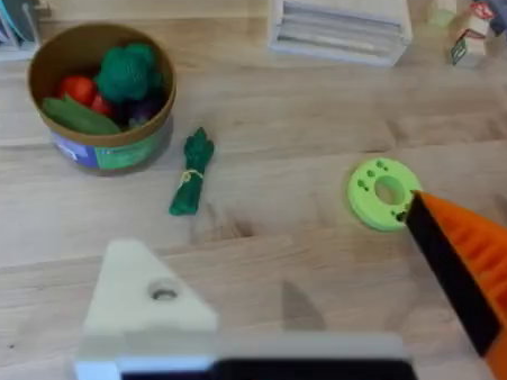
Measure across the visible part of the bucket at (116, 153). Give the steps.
True size ≈ 15.5 cm
Opposite edges: (74, 27), (143, 164)
Size in pixels = √((143 − 74)² + (164 − 27)²) = 153 px
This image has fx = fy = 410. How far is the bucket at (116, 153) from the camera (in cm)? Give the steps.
Distance from the camera = focal length × true size / size in pixels = 410 × 15.5 / 153 = 41.5 cm
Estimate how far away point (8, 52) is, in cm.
49.6
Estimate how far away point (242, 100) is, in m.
0.526
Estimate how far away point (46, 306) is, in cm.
39.5
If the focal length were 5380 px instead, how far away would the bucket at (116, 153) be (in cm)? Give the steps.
Distance from the camera = focal length × true size / size in pixels = 5380 × 15.5 / 153 = 545.0 cm
